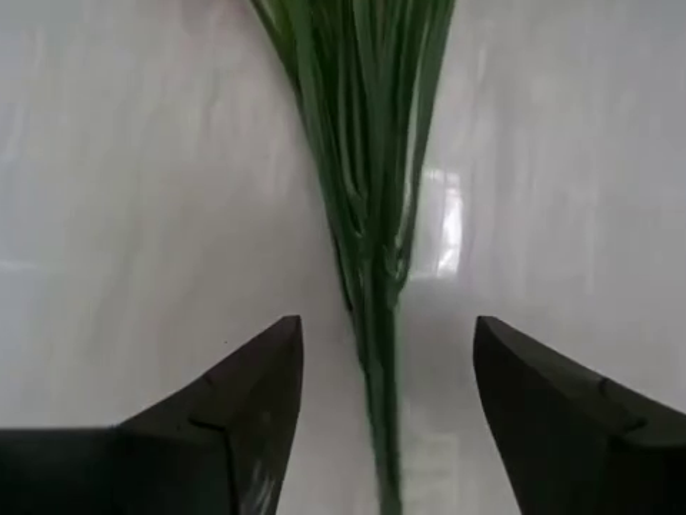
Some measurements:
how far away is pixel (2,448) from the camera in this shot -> 1.3 in
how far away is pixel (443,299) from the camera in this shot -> 4.7 in
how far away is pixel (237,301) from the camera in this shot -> 4.7 in
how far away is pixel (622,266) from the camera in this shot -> 4.7 in
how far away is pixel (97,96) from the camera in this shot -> 4.8 in
